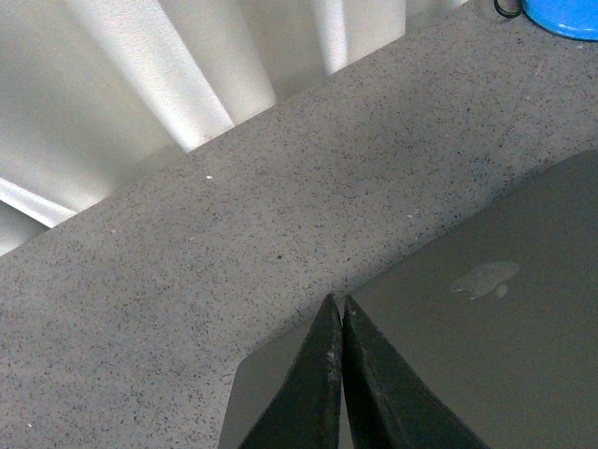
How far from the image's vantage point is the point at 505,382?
0.229m

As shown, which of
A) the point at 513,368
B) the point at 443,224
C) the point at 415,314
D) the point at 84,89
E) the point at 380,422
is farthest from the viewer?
the point at 84,89

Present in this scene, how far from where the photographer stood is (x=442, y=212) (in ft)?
0.993

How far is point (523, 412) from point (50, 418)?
34.5 centimetres

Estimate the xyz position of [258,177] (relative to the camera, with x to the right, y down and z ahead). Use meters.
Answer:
(-0.039, -0.051, 0.360)

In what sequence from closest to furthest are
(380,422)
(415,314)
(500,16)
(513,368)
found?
(380,422) < (513,368) < (415,314) < (500,16)

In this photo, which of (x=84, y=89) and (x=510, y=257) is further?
(x=84, y=89)

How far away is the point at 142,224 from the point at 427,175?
272mm

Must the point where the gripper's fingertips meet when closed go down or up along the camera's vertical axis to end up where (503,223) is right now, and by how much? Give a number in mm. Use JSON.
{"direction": "up", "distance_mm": 27}

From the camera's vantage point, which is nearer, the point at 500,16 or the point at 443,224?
the point at 443,224

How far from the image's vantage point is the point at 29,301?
1.162 ft

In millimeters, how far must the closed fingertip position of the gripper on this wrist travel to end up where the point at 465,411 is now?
181

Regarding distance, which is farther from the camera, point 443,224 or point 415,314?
point 443,224

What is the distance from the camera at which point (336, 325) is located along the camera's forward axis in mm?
84

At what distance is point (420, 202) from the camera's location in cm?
31.1

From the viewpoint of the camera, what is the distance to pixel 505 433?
0.217m

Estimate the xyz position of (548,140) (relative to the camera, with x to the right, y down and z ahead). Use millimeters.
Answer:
(210, -75, 310)

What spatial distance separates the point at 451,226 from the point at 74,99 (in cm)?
34.8

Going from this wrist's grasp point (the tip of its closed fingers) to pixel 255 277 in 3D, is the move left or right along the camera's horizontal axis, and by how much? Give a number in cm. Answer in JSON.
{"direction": "left", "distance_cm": 4.5}

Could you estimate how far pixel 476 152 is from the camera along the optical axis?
320 millimetres

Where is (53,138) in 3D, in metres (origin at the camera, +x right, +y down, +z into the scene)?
(-0.219, -0.082, 0.331)

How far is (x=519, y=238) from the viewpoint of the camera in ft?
0.895

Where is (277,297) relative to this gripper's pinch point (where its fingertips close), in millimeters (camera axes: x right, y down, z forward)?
(-26, 33, 200)

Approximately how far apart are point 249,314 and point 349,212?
0.394ft

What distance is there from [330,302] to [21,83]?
0.336 meters

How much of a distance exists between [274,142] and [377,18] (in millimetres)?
160

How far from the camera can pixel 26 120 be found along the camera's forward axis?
0.307 meters
